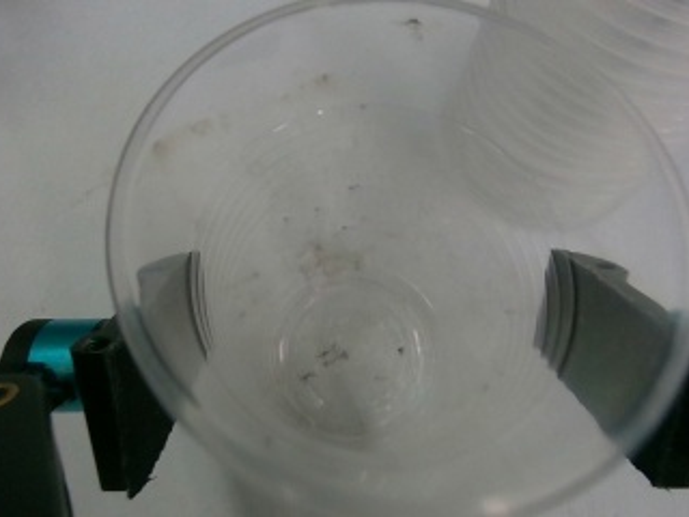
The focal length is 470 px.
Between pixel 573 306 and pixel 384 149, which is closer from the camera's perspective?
pixel 573 306

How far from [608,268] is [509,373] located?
62mm

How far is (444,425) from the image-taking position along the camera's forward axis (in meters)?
0.14

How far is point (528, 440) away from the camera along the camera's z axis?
136 mm

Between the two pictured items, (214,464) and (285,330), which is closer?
(214,464)

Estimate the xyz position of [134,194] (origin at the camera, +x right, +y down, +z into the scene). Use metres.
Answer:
(-0.072, -0.022, 0.157)

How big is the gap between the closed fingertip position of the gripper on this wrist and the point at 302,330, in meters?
0.04

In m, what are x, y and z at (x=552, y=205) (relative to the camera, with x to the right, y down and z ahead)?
(0.065, -0.017, 0.150)

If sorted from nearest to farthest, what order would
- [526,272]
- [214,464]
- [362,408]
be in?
[214,464]
[362,408]
[526,272]

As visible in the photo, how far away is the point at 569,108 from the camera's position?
119mm

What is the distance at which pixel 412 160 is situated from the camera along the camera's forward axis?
0.17 meters

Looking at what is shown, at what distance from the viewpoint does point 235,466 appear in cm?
11.3

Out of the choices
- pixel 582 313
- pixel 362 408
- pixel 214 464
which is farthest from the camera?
pixel 362 408

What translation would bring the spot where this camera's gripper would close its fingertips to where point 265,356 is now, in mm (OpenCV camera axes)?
(-27, 23, 27)

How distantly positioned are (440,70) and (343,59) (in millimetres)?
39

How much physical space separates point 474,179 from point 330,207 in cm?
5.0

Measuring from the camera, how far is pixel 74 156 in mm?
161

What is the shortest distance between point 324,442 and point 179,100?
0.13 m

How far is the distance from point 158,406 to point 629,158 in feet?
0.43

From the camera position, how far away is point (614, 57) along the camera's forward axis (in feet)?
0.34

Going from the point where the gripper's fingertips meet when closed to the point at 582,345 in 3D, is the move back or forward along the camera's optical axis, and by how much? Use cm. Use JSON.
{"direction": "back", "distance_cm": 2.3}

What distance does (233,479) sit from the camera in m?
0.12

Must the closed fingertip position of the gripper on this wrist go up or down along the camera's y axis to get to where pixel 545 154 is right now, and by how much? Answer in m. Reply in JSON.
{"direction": "up", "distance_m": 0.036}

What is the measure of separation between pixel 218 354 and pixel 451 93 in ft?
0.43

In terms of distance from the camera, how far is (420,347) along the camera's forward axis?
0.473ft

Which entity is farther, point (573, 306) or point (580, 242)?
point (580, 242)

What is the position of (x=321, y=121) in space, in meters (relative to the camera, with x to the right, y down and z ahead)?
(-0.009, -0.051, 0.175)
